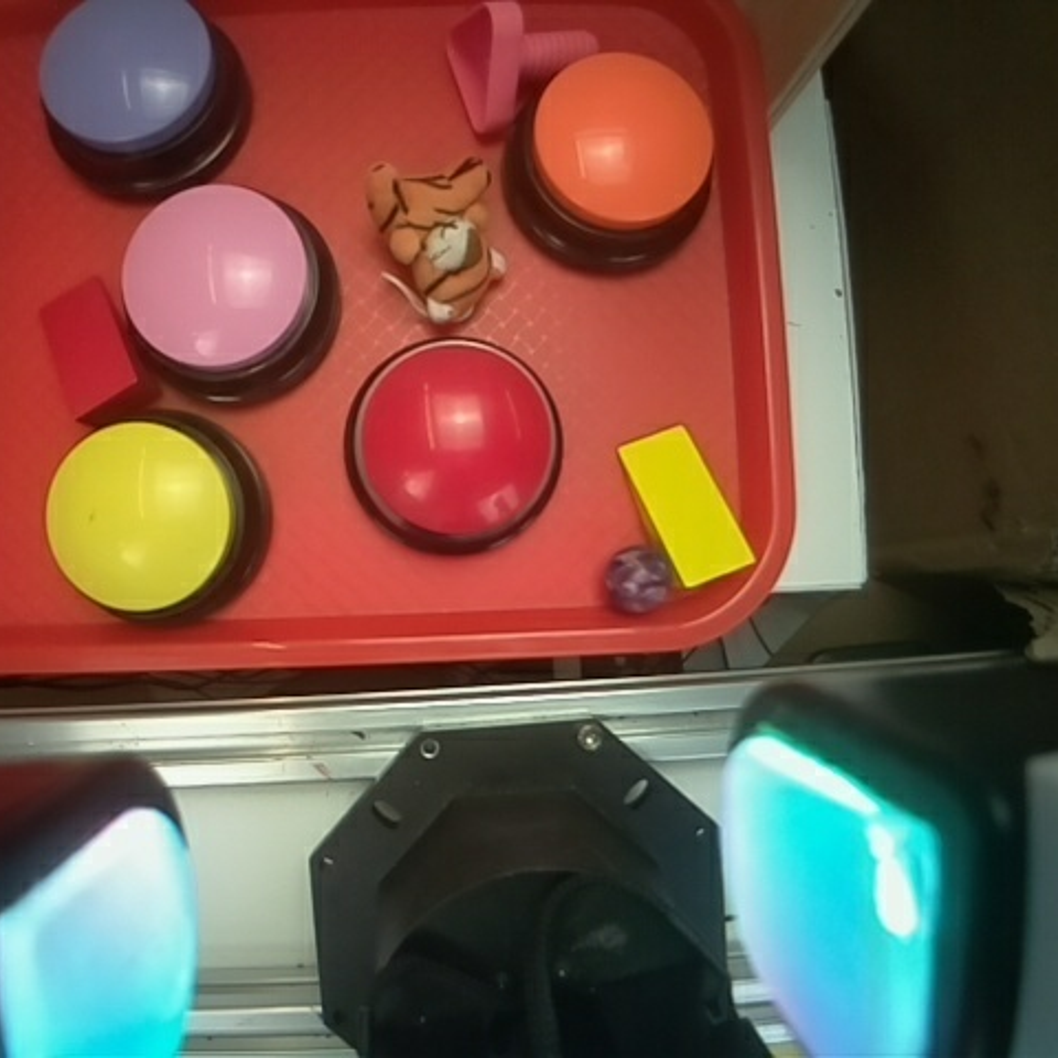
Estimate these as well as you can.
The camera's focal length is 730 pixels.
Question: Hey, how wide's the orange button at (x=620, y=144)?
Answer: Somewhere near 7.1 centimetres.

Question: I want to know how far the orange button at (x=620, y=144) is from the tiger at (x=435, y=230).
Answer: 7.9 centimetres

